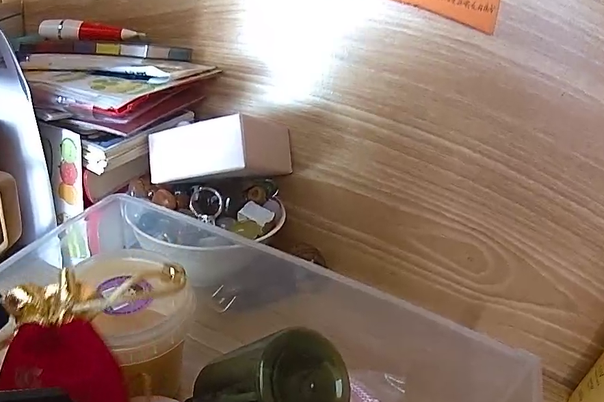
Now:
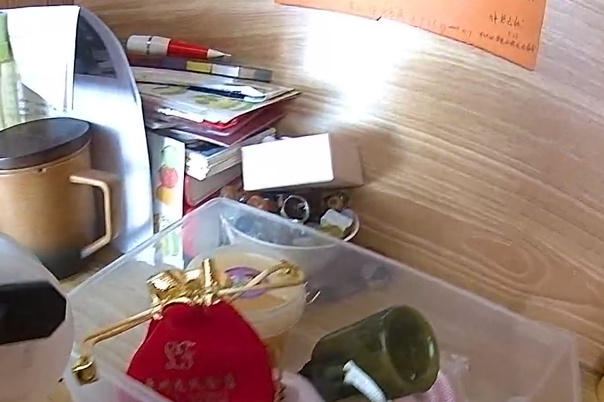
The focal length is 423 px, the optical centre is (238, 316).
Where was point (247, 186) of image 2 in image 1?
[155, 178]
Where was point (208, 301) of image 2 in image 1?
[61, 319]
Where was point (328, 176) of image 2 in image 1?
[239, 164]
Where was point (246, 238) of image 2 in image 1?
[148, 239]
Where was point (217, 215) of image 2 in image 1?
[118, 214]
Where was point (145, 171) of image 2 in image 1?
[43, 167]
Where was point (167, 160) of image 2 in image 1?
[66, 154]
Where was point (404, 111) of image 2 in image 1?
[340, 86]
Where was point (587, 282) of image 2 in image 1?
[558, 283]
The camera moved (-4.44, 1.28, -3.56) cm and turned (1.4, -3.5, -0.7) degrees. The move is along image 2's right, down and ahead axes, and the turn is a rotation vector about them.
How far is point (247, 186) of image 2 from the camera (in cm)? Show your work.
Same point in image 1: (155, 178)
Lens distortion: too large to triangulate
Depth by eye ≈ 30.5 cm
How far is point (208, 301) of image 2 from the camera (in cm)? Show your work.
Same point in image 1: (61, 319)
Lens distortion: too large to triangulate
Depth by eye ≈ 18.5 cm
